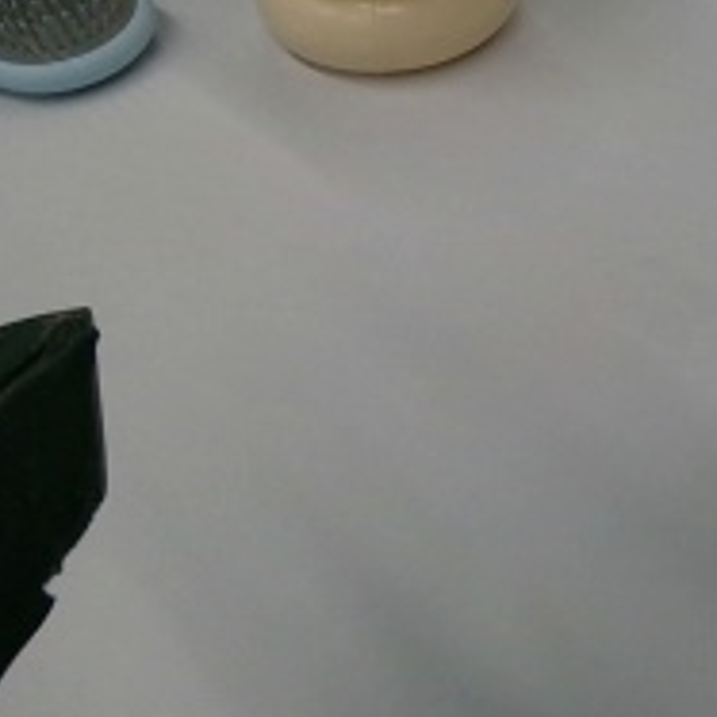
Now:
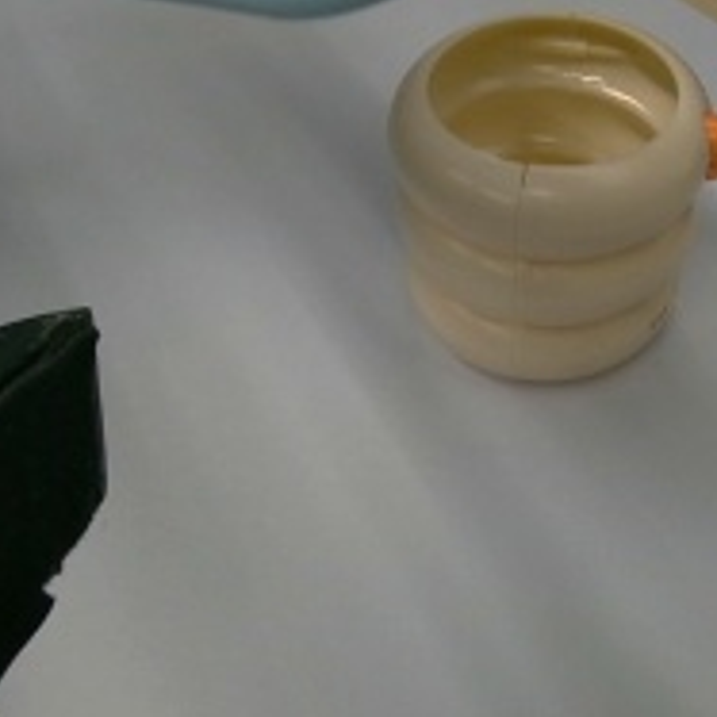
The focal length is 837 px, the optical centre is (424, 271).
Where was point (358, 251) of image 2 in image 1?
[207, 20]
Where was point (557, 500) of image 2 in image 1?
[441, 155]
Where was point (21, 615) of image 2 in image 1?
on the gripper
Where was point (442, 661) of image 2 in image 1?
[353, 288]
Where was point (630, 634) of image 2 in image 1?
[531, 233]
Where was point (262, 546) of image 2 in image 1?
[149, 243]
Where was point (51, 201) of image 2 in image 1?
out of view
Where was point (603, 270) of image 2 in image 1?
out of view
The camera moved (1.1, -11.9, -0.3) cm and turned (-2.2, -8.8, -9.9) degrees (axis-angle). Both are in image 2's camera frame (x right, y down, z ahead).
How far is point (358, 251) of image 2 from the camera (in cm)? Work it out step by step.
Match in image 1: (207, 20)
Lens distortion: small
Corrected for the turn = (207, 20) rotated by (2.2, 8.8, 9.9) degrees = (386, -31)
Shift in y = -31 - 251 = -282 px
Pixels from centre = -31 - 271 = -302 px
Depth = (focal length * move down - pixels from centre * move ahead) / shift = (837 * (-11.9) - (-302) * (-0.3)) / (-282) = (-9960.3 - 90.6) / (-282) = -10050.9 / (-282) = 35.6 cm
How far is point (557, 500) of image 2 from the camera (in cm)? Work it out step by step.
Match in image 1: (441, 155)
Lens distortion: small
Corrected for the turn = (441, 155) rotated by (2.2, 8.8, 9.9) degrees = (594, 136)
Shift in y = 136 - 500 = -364 px
Pixels from centre = 136 - 271 = -135 px
Depth = (focal length * move down - pixels from centre * move ahead) / shift = (837 * (-11.9) - (-135) * (-0.3)) / (-364) = (-9960.3 - 40.5) / (-364) = -10000.8 / (-364) = 27.5 cm
